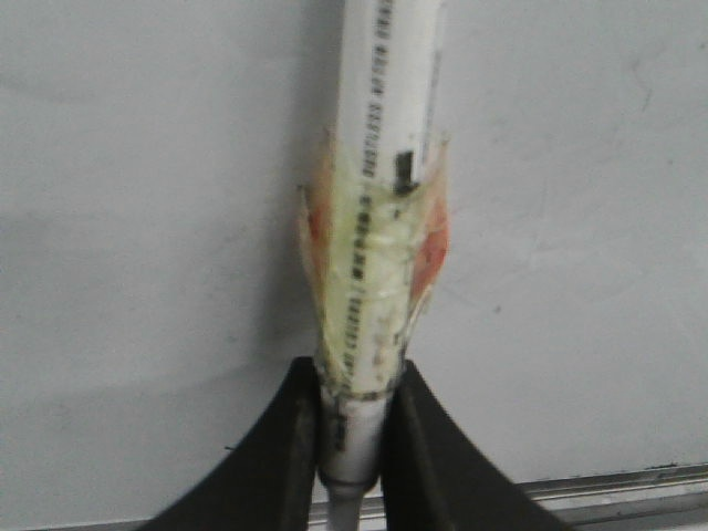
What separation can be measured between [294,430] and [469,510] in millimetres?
29

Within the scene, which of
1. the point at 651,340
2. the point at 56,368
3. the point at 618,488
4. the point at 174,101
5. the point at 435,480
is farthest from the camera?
the point at 618,488

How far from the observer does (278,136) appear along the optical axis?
0.348 ft

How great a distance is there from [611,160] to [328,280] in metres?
0.07

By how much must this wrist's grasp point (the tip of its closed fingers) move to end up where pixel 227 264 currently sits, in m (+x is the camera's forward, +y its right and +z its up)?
(0.002, -0.027, 0.028)

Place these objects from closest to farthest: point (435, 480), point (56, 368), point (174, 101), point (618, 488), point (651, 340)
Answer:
point (435, 480), point (174, 101), point (56, 368), point (651, 340), point (618, 488)

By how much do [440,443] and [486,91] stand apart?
68 millimetres

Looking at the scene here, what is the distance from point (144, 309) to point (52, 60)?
2.08 inches

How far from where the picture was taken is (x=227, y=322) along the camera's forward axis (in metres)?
0.12

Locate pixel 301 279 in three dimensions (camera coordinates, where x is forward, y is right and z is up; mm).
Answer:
(123, -12, -8)

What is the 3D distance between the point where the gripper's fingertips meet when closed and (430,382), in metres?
0.04

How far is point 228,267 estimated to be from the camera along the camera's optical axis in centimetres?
11.8

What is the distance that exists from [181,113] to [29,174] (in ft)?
0.10

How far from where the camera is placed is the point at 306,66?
0.331ft

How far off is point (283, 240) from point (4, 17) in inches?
2.42

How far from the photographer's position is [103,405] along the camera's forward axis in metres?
0.13

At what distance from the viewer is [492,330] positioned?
0.470 feet

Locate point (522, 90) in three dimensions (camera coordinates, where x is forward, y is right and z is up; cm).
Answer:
(11.2, 3.4, 3.1)

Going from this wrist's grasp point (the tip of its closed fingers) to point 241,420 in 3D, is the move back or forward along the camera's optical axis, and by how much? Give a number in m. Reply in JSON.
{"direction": "forward", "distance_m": 0.026}

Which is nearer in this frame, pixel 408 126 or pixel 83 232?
pixel 408 126

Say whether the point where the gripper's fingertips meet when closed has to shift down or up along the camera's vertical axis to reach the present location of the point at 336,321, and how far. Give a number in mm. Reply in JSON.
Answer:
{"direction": "up", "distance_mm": 20}

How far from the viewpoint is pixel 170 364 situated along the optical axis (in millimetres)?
129

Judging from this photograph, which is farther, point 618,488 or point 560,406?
point 618,488

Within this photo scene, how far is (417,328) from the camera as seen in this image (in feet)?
0.45

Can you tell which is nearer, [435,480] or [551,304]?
[435,480]

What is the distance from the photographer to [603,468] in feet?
0.60

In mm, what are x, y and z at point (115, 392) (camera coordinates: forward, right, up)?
(130, -56, -35)
